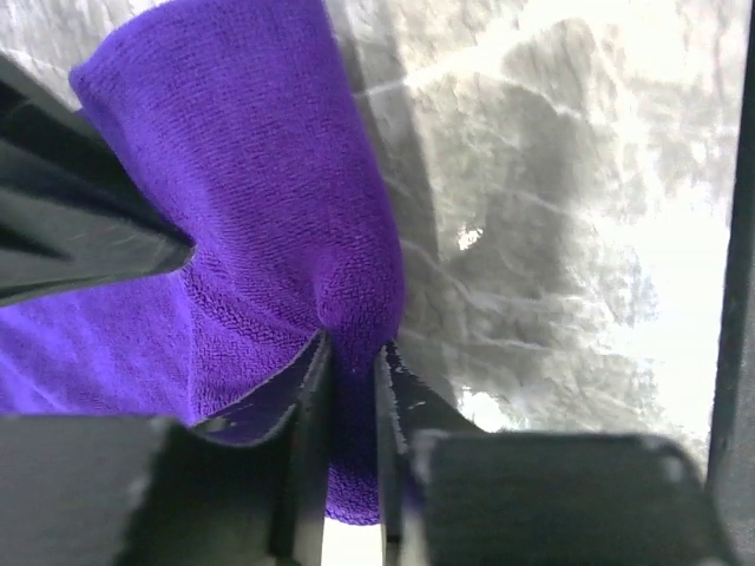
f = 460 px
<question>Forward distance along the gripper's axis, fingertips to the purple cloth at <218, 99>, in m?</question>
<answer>0.036 m</answer>
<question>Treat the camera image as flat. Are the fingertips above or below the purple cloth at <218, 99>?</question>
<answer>below</answer>
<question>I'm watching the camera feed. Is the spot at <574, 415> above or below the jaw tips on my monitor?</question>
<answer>below</answer>
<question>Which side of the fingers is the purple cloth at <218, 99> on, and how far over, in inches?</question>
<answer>1.5 in left</answer>
